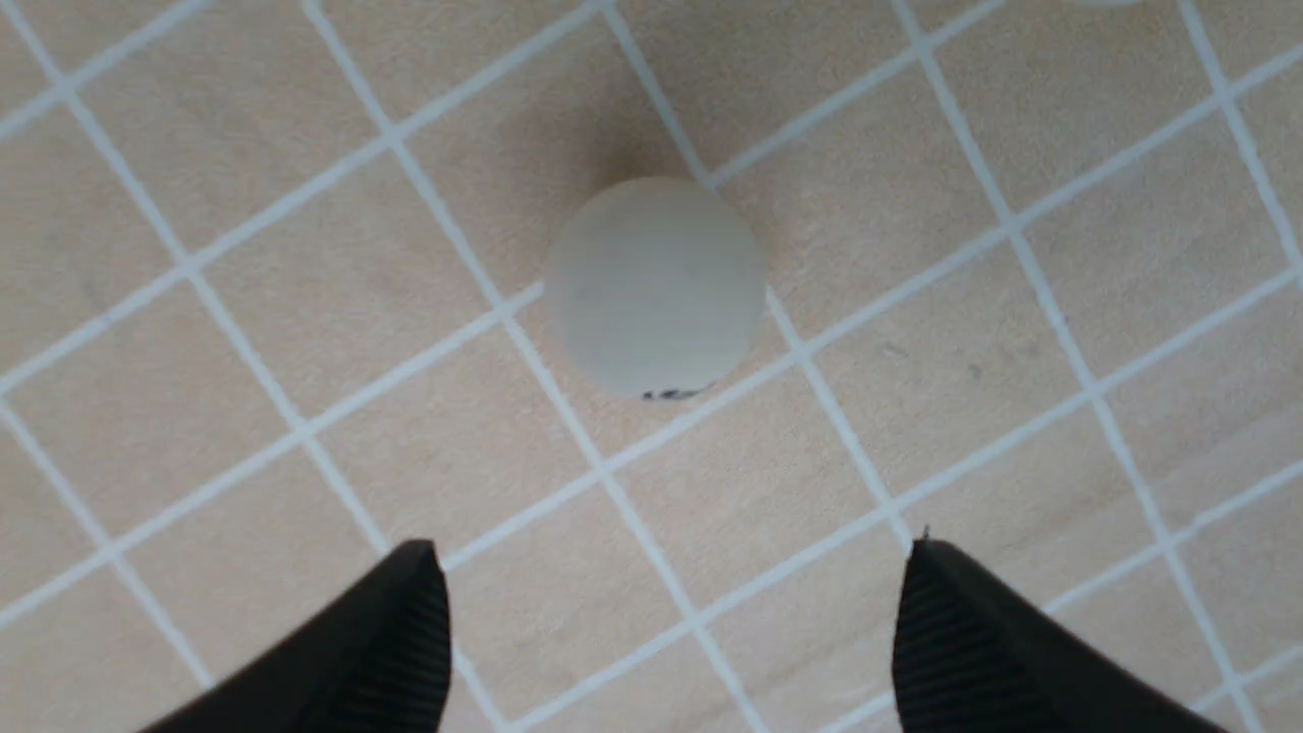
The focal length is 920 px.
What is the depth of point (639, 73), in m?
0.181
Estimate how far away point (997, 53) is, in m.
0.182
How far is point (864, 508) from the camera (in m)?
0.200
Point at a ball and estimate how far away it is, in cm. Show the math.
Position in the image: (654, 276)
Endpoints: (595, 197), (717, 380)
Apparent size = sqrt((717 - 595)**2 + (380 - 197)**2) = 220 px
Actual size ~ 3.8 cm
Depth = focal length * actual size / apparent size = 920 * 3.8 / 220 = 15.9 cm
